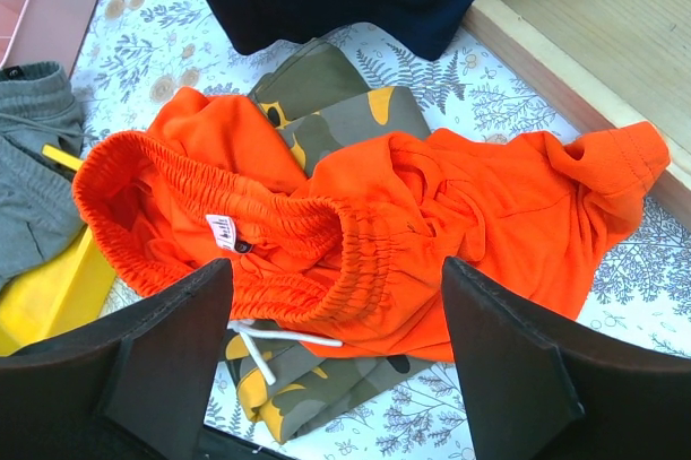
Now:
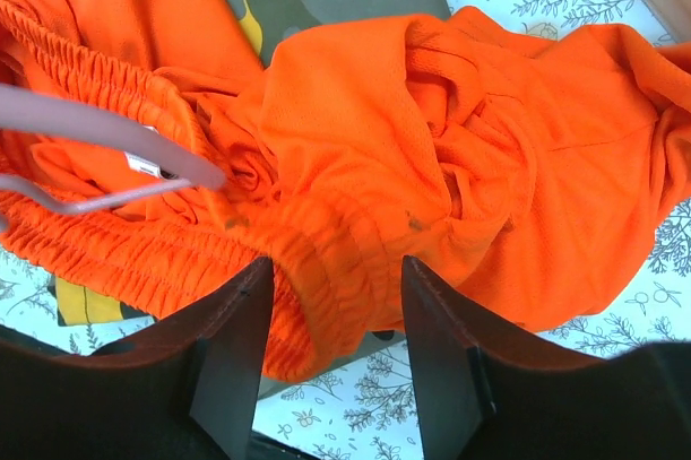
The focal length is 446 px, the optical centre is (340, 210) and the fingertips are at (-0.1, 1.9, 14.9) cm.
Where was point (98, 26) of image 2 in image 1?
[201, 157]
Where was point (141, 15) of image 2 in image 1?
[228, 150]
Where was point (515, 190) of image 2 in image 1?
[472, 239]
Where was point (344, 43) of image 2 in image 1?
[356, 155]
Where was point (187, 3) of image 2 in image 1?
[256, 141]
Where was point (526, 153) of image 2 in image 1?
[477, 215]
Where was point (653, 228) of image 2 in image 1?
[592, 269]
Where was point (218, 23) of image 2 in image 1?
[277, 151]
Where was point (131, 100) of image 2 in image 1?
[223, 193]
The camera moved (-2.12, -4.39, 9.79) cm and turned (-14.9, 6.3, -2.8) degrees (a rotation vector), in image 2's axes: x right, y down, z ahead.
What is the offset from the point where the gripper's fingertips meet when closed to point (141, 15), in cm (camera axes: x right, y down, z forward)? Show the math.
In image 1: (228, 150)
Lens distortion: small
With the camera's turn undone = (228, 150) rotated by (14.9, -6.3, 2.8) degrees = (170, 12)
Parallax in x = 170 - 141 = 29 px
Pixels from centre = 170 - 340 = -170 px
Depth = (focal length · move right - pixels from centre · move ahead) / parallax = (446 · (-2.12) - (-170) · 9.79) / 29 = (-945.52 - (-1664.3)) / 29 = 718.78 / 29 = 24.8 cm
Right of the camera ≈ -11.2 cm
Down from the camera ≈ -11.0 cm
Offset = (right, down, depth) - fingertips = (-11.2, -11.0, 24.8) - (-0.1, 1.9, 14.9) = (-11.1, -12.9, 9.9) cm
If I closed now, would that point be between the fingertips? no
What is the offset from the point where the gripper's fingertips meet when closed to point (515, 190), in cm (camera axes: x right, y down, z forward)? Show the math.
In image 1: (472, 239)
Lens distortion: small
With the camera's turn undone = (472, 239) rotated by (14.9, -6.3, 2.8) degrees = (423, 128)
Parallax in x = 423 - 515 = -92 px
Pixels from centre = 423 - 340 = 83 px
Depth = (focal length · move right - pixels from centre · move ahead) / parallax = (446 · (-2.12) - 83 · 9.79) / (-92) = (-945.52 - 812.57) / (-92) = -1758.09 / (-92) = 19.1 cm
Right of the camera = (x - centre x) · depth / focal length = (515 - 340) · 19.1 / 446 = 7.5 cm
Down from the camera = (y - centre y) · depth / focal length = (190 - 210) · 19.1 / 446 = -0.9 cm
Offset = (right, down, depth) - fingertips = (7.5, -0.9, 19.1) - (-0.1, 1.9, 14.9) = (7.6, -2.8, 4.2) cm
If I closed now, would that point be between the fingertips? no
